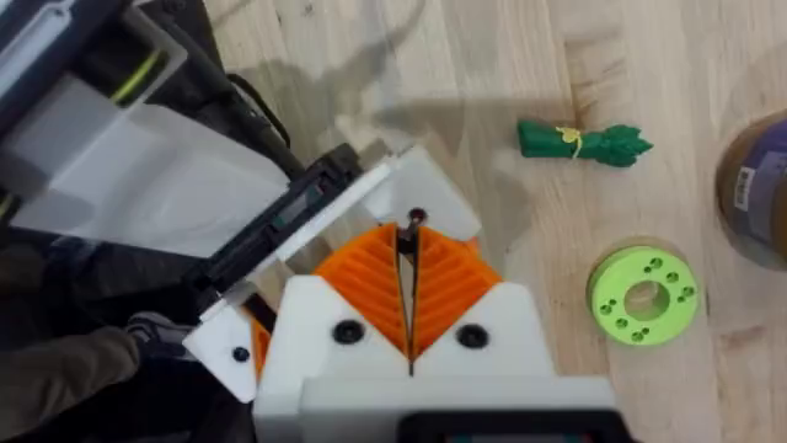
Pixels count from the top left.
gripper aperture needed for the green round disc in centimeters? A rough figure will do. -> 9 centimetres.
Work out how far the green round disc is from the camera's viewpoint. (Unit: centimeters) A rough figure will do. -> 40 centimetres.
